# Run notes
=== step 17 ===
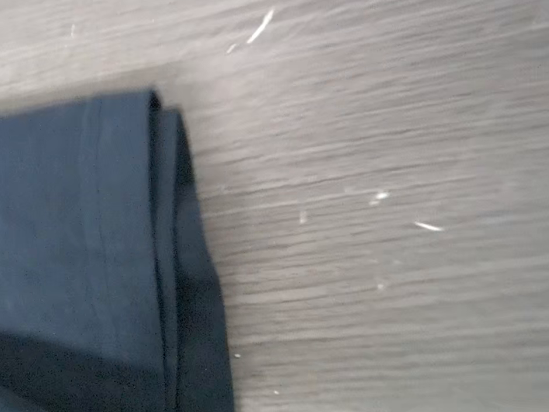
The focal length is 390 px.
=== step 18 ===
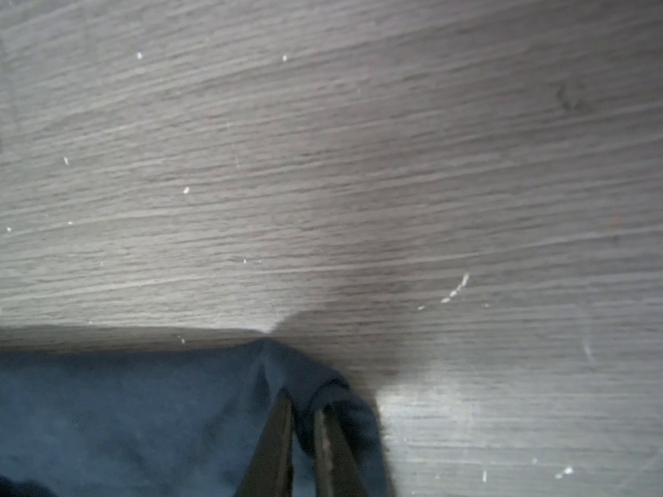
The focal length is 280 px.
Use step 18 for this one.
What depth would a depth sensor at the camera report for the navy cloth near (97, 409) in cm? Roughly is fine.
12
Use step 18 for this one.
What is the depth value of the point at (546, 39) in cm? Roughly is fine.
8
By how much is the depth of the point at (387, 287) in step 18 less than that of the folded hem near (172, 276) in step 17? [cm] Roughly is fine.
4
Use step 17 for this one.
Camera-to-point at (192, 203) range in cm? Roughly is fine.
15
